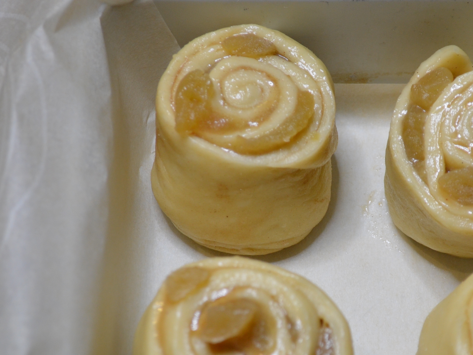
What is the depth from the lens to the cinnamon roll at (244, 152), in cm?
52.1
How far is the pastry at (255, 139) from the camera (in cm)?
52.1
